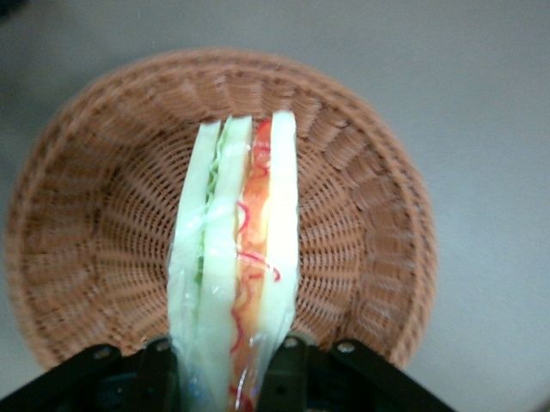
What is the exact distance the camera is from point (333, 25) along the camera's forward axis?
25.1 cm

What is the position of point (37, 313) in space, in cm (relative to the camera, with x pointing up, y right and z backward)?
(-7.3, -17.0, -23.4)

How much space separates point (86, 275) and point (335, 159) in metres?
0.213

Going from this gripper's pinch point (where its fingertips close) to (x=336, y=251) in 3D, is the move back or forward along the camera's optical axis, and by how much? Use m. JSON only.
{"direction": "forward", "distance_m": 0.100}

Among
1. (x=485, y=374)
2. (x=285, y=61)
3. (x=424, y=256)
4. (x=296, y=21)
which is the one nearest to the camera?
(x=285, y=61)

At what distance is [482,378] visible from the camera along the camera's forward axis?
12.05 inches

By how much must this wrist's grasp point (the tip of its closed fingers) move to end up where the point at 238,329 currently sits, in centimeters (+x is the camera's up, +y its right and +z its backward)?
(1.2, -0.1, 5.0)

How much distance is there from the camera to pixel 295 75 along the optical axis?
0.204m

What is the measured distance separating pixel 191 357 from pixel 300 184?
0.166 m

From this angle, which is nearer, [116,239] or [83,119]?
[83,119]

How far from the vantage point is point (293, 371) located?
10.0 cm

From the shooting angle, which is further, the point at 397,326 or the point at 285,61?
the point at 397,326

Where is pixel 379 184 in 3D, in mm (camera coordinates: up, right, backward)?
(18, 71, -233)

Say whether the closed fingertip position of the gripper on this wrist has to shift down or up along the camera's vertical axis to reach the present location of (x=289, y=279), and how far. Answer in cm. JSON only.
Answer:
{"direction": "up", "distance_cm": 2.7}

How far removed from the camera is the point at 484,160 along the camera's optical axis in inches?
10.68

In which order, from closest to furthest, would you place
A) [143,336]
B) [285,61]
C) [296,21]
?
[285,61]
[296,21]
[143,336]

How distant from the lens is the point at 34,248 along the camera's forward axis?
0.229 metres

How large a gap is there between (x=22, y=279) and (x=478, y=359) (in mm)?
376

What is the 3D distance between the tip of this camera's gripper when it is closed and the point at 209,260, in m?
0.054

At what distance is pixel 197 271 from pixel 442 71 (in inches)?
9.71

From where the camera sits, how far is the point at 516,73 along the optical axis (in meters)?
0.260

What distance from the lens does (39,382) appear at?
97mm

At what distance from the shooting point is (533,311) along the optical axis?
0.295 metres

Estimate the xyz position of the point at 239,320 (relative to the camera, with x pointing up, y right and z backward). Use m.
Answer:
(-0.038, -0.013, -0.115)

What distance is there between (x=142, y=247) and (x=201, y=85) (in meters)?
0.133

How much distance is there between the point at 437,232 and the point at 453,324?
0.289ft

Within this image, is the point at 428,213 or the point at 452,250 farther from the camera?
the point at 452,250
